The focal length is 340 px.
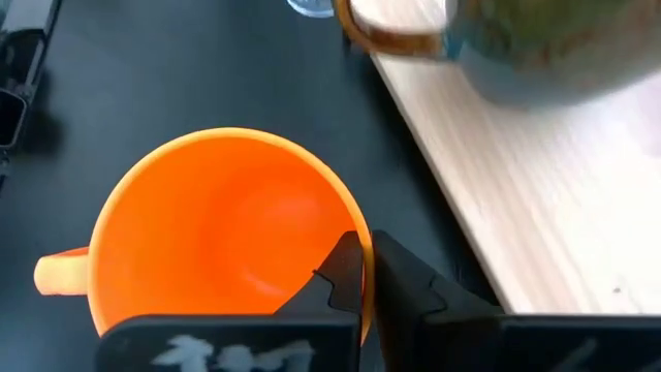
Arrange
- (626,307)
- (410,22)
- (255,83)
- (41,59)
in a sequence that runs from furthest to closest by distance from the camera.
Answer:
(41,59) → (255,83) → (410,22) → (626,307)

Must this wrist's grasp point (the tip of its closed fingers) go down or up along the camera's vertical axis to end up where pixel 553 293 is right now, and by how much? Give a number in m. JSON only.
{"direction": "down", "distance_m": 0.030}

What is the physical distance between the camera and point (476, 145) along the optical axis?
17.2 cm

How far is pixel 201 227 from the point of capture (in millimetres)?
139

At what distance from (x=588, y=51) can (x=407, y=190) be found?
0.126 meters

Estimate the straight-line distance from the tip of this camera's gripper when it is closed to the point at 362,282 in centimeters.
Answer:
3.9

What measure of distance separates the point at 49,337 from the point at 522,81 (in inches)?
12.32

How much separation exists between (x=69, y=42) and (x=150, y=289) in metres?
0.279

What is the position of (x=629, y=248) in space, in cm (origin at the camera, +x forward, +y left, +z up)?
(15.1, -13.6, -2.8)

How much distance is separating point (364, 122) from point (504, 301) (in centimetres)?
13.6

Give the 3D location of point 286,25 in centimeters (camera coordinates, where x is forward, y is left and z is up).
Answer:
(25.7, 3.5, 12.5)

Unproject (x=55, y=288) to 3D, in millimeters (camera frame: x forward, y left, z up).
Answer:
(105, 88, -32)

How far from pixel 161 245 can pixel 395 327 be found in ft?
0.301

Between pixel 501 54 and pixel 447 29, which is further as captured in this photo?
pixel 447 29

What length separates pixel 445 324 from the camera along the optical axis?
1.95 inches

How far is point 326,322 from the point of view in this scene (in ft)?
0.113

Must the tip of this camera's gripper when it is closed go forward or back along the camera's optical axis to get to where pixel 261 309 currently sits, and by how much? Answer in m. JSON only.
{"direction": "forward", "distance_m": 0.031}

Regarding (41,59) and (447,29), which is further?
(41,59)

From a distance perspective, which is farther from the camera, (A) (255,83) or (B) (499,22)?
(A) (255,83)

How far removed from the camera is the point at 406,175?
21.7 centimetres

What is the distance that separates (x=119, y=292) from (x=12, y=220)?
0.725 ft

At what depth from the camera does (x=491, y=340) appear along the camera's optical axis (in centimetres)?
3.7

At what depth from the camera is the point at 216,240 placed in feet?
0.475

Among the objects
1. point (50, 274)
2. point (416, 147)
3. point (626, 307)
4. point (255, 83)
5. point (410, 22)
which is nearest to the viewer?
point (50, 274)

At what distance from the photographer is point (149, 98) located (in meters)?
0.257

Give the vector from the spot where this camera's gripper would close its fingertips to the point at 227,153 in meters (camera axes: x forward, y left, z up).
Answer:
(0.002, 0.045, 0.030)

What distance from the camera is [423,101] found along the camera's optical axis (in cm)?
18.0
